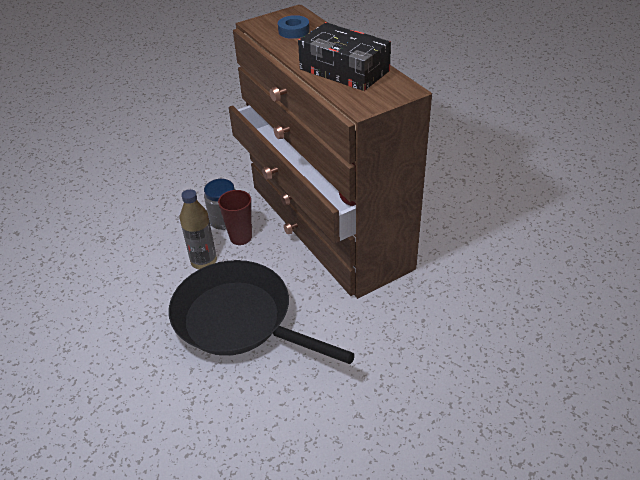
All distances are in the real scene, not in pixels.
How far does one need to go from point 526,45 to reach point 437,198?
0.850 metres

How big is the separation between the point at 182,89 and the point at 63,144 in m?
0.398

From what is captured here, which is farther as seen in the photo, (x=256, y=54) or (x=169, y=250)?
(x=169, y=250)

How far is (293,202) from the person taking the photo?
143.0cm

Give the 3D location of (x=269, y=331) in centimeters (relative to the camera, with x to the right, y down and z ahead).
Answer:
(-10.0, 18.2, 130.1)

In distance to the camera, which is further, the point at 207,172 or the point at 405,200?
the point at 207,172

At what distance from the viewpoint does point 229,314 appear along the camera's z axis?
133.7 centimetres

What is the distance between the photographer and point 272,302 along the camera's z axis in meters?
1.356

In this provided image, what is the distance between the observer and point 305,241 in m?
1.461

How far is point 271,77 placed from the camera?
1267 millimetres

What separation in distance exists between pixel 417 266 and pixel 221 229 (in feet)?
1.506

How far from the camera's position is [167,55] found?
7.113ft

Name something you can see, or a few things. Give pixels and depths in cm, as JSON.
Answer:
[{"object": "cup", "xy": [237, 218], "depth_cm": 142.4}]

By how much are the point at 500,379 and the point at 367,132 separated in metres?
0.516

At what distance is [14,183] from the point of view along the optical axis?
169.1 cm

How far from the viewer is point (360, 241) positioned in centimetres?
125.2

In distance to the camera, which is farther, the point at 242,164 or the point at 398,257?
the point at 242,164

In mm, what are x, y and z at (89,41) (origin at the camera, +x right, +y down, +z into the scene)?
(-796, -685, 2264)
